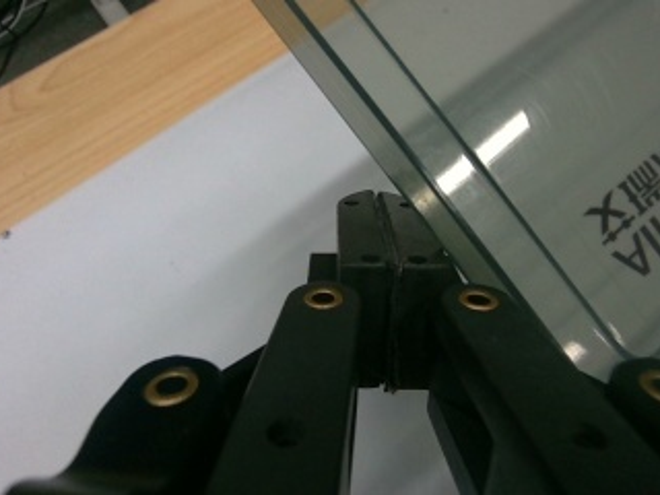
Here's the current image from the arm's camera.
Camera distance of the surface at column 285, row 155?
a. 6.5 cm b. 14.2 cm c. 9.6 cm d. 4.3 cm
b.
Say the depth of the surface at column 7, row 54.
a. 83.0 cm b. 128.2 cm c. 198.0 cm
b.
Next, the distance between the surface at column 46, row 394 and the surface at column 91, row 153.
a. 10.0 cm b. 19.8 cm c. 39.2 cm
a.
The surface at column 91, row 153: more than 8 cm from the lens or not?
a. Yes b. No
a.
